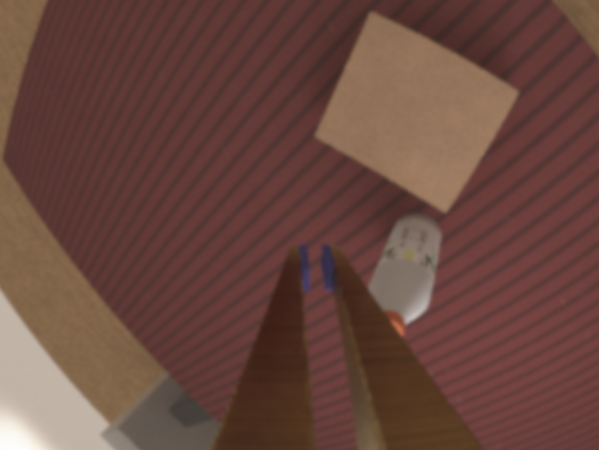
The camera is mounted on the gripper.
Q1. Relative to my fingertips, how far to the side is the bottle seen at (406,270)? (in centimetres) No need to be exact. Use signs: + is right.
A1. 11

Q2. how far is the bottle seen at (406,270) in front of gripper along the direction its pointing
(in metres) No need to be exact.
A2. 0.20

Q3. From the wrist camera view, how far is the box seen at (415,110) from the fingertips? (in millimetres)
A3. 281

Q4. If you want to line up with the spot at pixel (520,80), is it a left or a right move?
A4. right

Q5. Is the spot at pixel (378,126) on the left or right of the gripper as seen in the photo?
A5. right

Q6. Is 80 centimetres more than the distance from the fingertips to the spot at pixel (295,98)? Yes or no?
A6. yes

